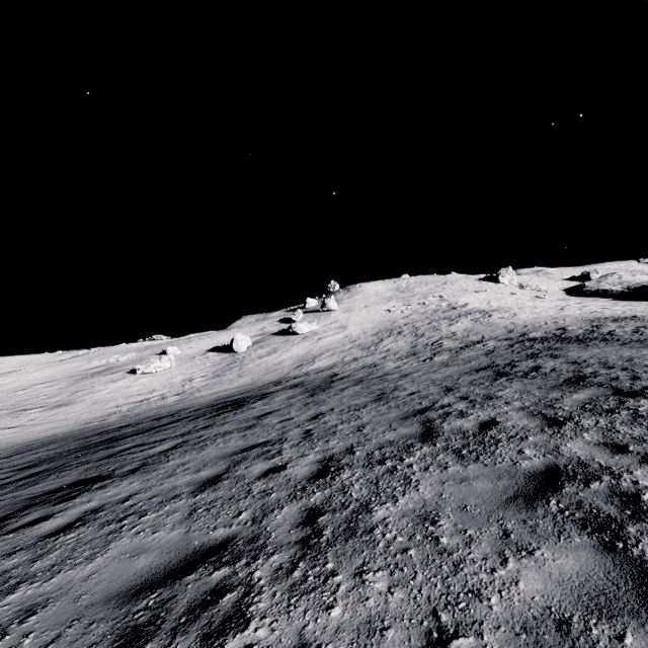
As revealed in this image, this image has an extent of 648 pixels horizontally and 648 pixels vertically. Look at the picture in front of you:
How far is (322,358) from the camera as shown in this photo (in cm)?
2783

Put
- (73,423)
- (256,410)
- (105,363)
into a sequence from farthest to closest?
(105,363) → (73,423) → (256,410)

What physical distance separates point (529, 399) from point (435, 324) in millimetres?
25327

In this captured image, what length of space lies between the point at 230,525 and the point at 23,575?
2471 mm

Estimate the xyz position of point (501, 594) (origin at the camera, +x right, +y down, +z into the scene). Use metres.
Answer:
(1.32, 2.02, 2.41)

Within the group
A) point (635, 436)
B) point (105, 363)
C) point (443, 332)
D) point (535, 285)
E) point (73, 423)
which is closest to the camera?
point (635, 436)

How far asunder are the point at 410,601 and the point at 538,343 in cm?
1647

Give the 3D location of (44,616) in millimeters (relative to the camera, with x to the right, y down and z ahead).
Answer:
(-2690, 2807, 3113)

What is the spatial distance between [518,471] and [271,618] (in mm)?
3369

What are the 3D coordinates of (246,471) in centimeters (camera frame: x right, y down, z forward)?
(-146, 277, 609)

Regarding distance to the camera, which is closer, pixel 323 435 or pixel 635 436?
pixel 635 436

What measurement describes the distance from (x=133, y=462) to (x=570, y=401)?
10.3m

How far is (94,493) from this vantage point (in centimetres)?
647

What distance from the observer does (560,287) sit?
55.5 meters

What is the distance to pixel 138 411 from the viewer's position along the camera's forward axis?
74.2 feet

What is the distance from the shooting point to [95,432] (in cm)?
1567

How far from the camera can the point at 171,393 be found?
27.0m

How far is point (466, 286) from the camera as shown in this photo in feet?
197

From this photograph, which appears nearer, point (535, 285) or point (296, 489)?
point (296, 489)

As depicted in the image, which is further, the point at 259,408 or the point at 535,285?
the point at 535,285

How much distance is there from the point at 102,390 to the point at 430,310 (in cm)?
3850

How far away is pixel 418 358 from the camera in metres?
18.9

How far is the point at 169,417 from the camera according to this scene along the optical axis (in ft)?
51.4
